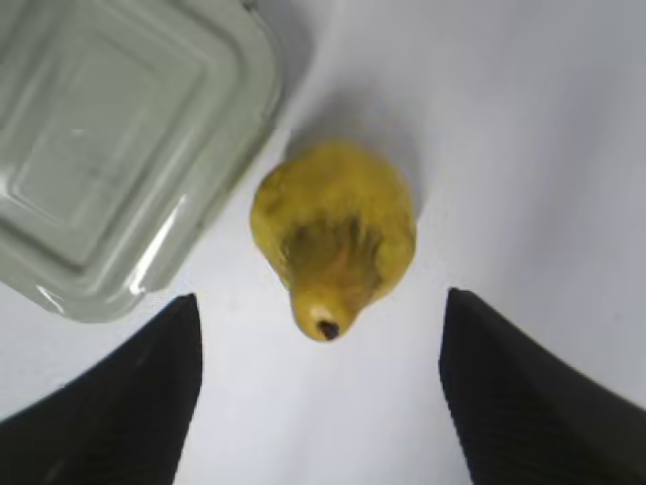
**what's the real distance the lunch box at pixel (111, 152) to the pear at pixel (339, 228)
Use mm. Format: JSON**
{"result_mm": 89}

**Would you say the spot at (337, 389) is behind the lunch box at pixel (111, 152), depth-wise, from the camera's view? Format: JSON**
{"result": true}

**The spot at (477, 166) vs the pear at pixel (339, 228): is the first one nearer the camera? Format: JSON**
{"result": false}

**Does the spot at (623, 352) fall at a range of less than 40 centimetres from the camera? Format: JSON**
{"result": true}

